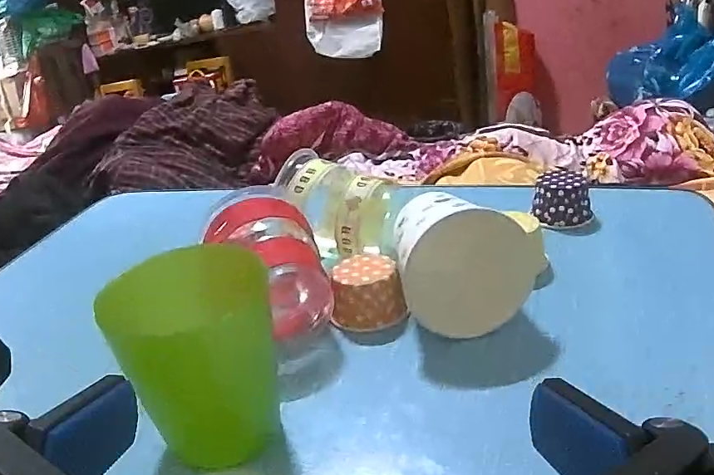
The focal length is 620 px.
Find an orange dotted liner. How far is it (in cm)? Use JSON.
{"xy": [368, 294], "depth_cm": 33.4}
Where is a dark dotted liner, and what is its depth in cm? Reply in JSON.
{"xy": [563, 198], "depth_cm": 40.9}
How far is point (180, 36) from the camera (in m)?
2.915
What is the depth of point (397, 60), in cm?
252.2
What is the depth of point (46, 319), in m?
0.407
